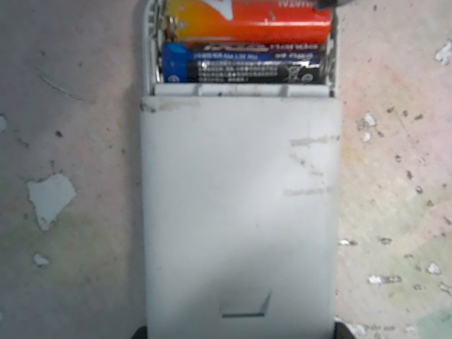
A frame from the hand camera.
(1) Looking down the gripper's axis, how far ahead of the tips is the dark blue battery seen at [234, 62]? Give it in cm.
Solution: Approx. 1.9 centimeters
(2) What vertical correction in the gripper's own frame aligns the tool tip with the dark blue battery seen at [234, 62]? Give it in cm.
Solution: 7.5 centimeters up
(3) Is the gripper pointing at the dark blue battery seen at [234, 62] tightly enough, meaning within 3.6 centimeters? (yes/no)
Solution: No
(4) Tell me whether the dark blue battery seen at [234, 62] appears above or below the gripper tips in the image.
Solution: Above
